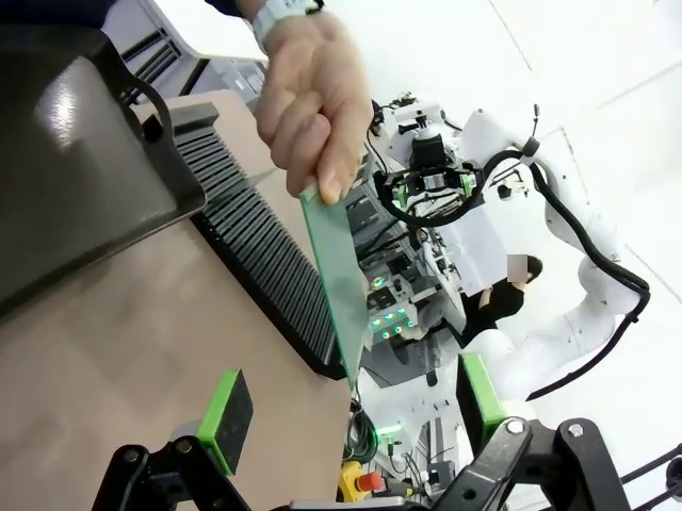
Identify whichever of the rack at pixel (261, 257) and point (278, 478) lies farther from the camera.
It's the rack at pixel (261, 257).
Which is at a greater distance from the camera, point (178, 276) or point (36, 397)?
Point (178, 276), I'd say.
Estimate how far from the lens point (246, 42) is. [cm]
Around 109.4 centimetres.
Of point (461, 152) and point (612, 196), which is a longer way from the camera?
Farther: point (612, 196)
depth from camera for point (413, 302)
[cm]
I'd estimate 283.2 centimetres.
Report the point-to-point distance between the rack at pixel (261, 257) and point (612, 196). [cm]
Around 482.6 centimetres.
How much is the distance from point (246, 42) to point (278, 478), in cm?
Estimated: 121.5 centimetres.
